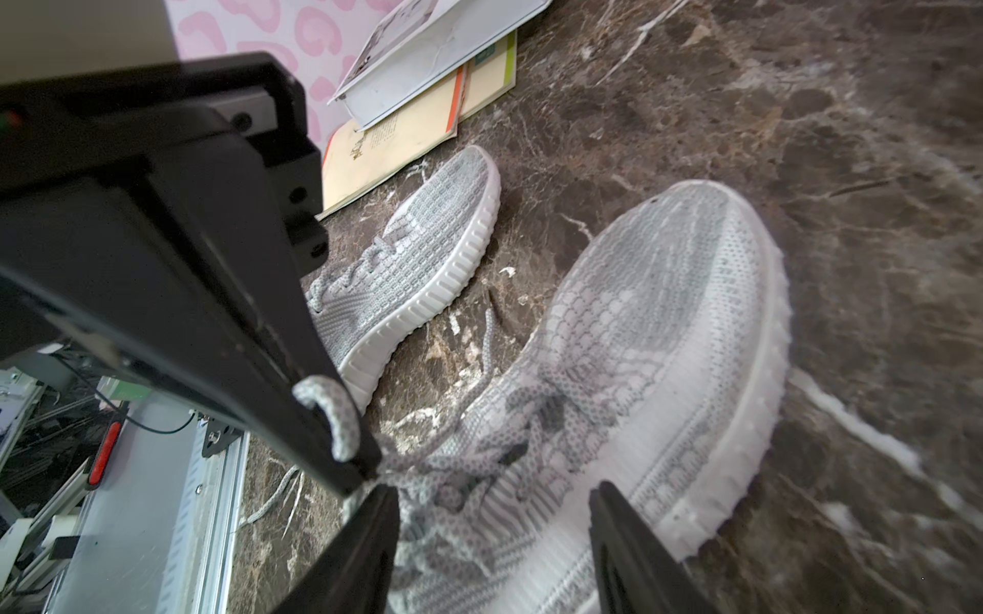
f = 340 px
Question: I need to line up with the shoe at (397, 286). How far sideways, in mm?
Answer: 62 to the left

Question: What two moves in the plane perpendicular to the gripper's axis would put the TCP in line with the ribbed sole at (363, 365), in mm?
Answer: 89 to the left, then 53 down

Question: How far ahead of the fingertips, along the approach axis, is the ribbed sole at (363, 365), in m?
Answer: 0.135

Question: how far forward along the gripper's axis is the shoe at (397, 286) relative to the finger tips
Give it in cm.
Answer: 14.9

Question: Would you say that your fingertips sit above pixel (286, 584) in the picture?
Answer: yes

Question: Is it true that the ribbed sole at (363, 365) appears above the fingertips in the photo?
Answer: yes

